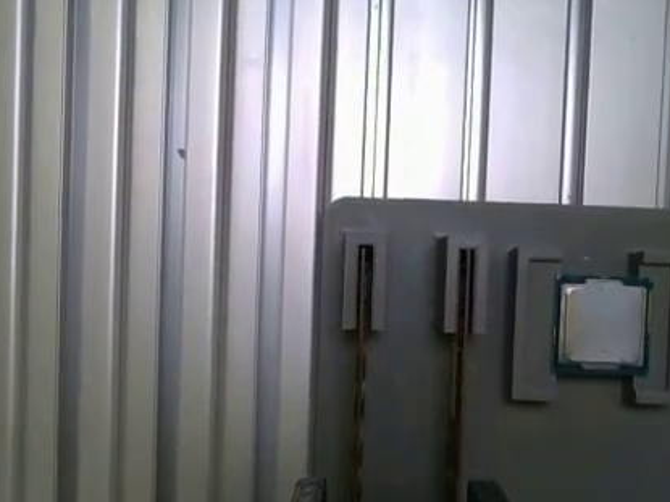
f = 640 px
Please say which way the grey parts holder at (x=612, y=464) must be moved horizontally for it to be centred in this photo.
left
To head to the square silver processor chip at (x=601, y=336), should the grey parts holder at (x=612, y=464) move down or up in the image?
up
So the gripper opens to 8 cm. Is the square silver processor chip at (x=601, y=336) narrow enough for it?
yes
